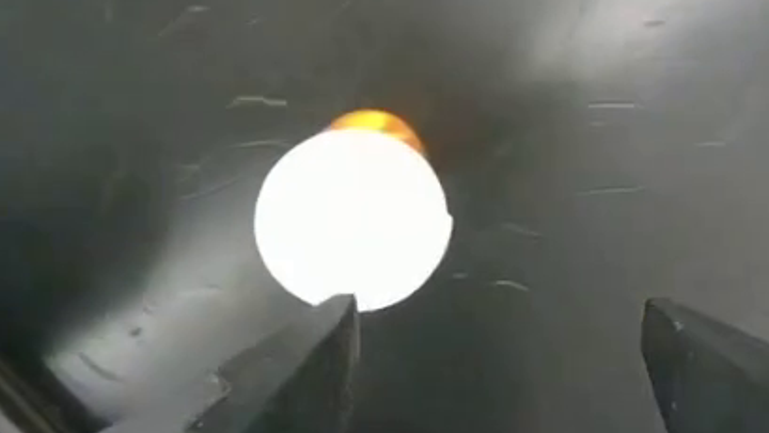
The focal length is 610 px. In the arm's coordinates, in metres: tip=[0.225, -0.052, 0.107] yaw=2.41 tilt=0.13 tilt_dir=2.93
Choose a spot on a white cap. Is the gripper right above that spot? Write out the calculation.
White cap: at (350, 223)
Spot straight below the gripper: (444, 185)
Offset right in the picture ≈ -0.029 m
Offset up in the picture ≈ 0.008 m (measured in the arm's xy plane; from this camera angle, the point appears below the landing spot)
Picture right, in the arm's axes = (cos(yaw), sin(yaw)) = (cos(2.41), sin(2.41)) = (-0.744, 0.668)
Picture up, in the arm's axes = (-sin(yaw), cos(yaw)) = (-0.668, -0.744)
Move = offset right × picture right + offset up × picture up = -0.029 × (-0.744, 0.668) + 0.008 × (-0.668, -0.744) = (0.016, -0.025) m
New position = tip + move = (0.225, -0.052) + (0.016, -0.025) = (0.241, -0.077) m
Distance to move = √(0.016² + (-0.025)²) = 0.030 m
Lined up (within 0.02 m)? 0.030 ≥ 0.02, so no
